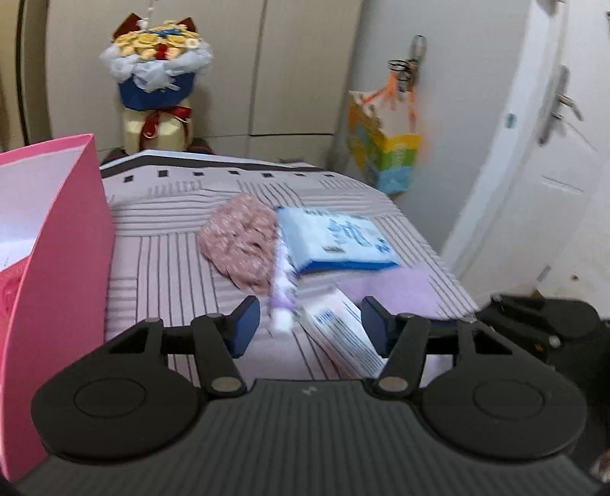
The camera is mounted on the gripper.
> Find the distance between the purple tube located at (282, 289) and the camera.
23.0 centimeters.
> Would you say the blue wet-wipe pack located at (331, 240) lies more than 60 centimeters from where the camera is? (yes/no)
No.
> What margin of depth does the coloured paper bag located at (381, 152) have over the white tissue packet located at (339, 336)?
45.3 centimeters.
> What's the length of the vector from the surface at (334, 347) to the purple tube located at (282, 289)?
6.4 centimeters.
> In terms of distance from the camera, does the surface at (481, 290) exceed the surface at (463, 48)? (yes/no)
Yes.
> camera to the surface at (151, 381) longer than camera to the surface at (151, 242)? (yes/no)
No.
